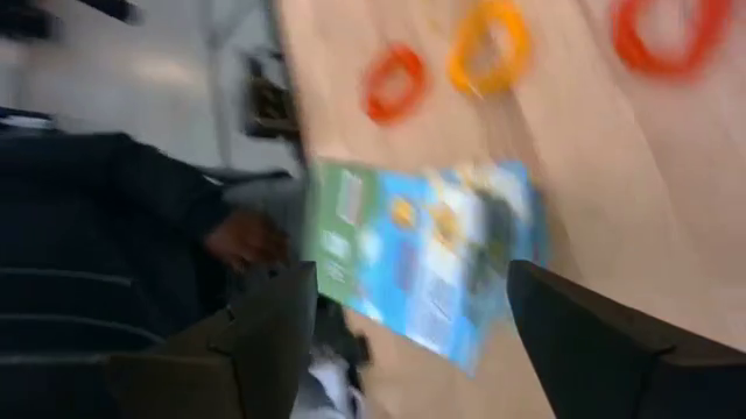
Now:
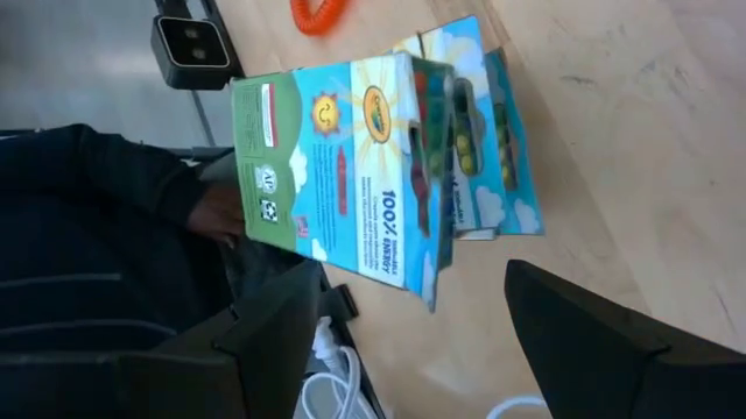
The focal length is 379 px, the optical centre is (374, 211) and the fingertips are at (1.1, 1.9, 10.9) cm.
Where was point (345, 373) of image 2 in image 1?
[352, 415]
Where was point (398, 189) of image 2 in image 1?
[451, 282]
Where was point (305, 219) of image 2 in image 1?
[369, 286]
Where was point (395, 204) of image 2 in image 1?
[449, 290]
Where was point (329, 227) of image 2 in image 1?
[389, 297]
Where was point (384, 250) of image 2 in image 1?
[434, 326]
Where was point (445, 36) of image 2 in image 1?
[498, 170]
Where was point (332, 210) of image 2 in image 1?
[394, 284]
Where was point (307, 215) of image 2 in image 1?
[371, 284]
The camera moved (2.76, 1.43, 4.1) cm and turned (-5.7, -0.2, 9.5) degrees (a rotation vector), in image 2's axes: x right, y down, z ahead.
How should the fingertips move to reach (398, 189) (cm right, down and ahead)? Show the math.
Match in image 1: (451, 282)
Lens distortion: small
With the camera's turn undone = (451, 282) rotated by (5.7, 0.2, -9.5) degrees = (459, 230)
Parallax in x = 459 - 398 = 61 px
Pixels from centre = 459 - 374 = 85 px
Depth = (focal length * move right - pixels from centre * move ahead) / parallax = (379 * 2.76 - 85 * 4.1) / 61 = (1046.04 - 348.5) / 61 = 697.54 / 61 = 11.4 cm
Right of the camera = (x - centre x) * depth / focal length = (398 - 374) * 11.4 / 379 = 0.7 cm
Down from the camera = (y - centre y) * depth / focal length = (189 - 211) * 11.4 / 379 = -0.7 cm
From the fingertips = (right, down, depth) - fingertips = (0.7, -0.7, 11.4) - (1.1, 1.9, 10.9) = (-0.4, -2.6, 0.5) cm
Would the fingertips close on that exact spot? no
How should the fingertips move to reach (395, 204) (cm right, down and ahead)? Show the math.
Match in image 1: (449, 290)
Lens distortion: small
With the camera's turn undone = (449, 290) rotated by (5.7, 0.2, -9.5) degrees = (458, 238)
Parallax in x = 458 - 395 = 63 px
Pixels from centre = 458 - 374 = 84 px
Depth = (focal length * move right - pixels from centre * move ahead) / parallax = (379 * 2.76 - 84 * 4.1) / 63 = (1046.04 - 344.4) / 63 = 701.64 / 63 = 11.1 cm
Right of the camera = (x - centre x) * depth / focal length = (395 - 374) * 11.1 / 379 = 0.6 cm
Down from the camera = (y - centre y) * depth / focal length = (204 - 211) * 11.1 / 379 = -0.2 cm
From the fingertips = (right, down, depth) - fingertips = (0.6, -0.2, 11.1) - (1.1, 1.9, 10.9) = (-0.5, -2.1, 0.2) cm
Would the fingertips close on that exact spot? no
